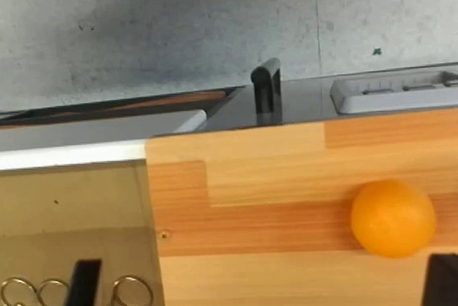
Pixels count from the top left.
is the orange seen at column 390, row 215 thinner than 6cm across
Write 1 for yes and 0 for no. 1
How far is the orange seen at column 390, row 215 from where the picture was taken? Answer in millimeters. 318
